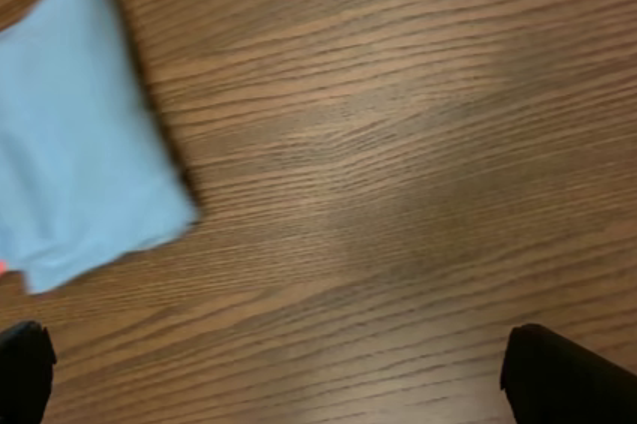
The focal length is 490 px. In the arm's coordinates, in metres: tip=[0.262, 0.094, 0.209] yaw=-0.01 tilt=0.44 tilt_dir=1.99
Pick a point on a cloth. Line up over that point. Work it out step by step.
Cloth: pixel (9, 164)
Spot straight below the gripper: (346, 215)
Offset right in the image ≈ -0.229 m
Offset up in the image ≈ 0.031 m
Image right, in the arm's axes = (cos(yaw), sin(yaw)) = (cos(-0.01), sin(-0.01)) = (1.000, -0.010)
Image up, in the arm's axes = (-sin(yaw), cos(yaw)) = (0.010, 1.000)
Move = offset right * image right + offset up * image up = -0.229 * (1.000, -0.010) + 0.031 * (0.010, 1.000) = (-0.229, 0.033) m
Goal = tip + move = (0.262, 0.094) + (-0.229, 0.033) = (0.033, 0.127) m
Distance to move = sqrt((-0.229)^2 + 0.033^2) = 0.231 m
Lined up to begin with (within 0.02 m)? 0.231 >= 0.02, so no
